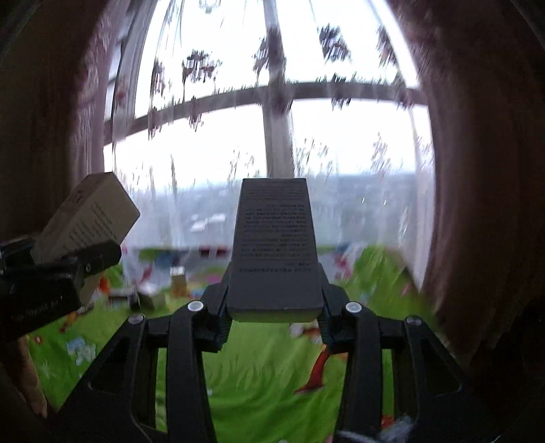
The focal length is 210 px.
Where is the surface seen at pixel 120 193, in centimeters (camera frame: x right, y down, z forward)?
(-11.7, -1.6, 12.7)

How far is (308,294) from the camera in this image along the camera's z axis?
0.08 meters

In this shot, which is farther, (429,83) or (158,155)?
(158,155)

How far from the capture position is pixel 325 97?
56.3cm

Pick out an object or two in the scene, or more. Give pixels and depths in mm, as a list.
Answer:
- grey box (274, 245): 99 mm

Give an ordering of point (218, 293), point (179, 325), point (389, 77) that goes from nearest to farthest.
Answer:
point (179, 325) < point (218, 293) < point (389, 77)

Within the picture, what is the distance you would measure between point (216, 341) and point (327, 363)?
0.847 feet

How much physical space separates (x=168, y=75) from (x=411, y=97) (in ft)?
2.80

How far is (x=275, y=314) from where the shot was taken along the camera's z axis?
81 millimetres

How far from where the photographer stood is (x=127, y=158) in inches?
26.31

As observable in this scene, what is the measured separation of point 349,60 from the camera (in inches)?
20.54

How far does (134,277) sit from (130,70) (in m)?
0.84

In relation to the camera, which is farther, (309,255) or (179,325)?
(309,255)

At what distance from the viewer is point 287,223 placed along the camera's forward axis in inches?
4.21

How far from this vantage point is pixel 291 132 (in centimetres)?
59.8

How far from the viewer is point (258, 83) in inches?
22.73

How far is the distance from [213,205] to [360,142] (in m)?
0.51

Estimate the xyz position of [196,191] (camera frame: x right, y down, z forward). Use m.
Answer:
(-0.256, -0.074, 0.658)
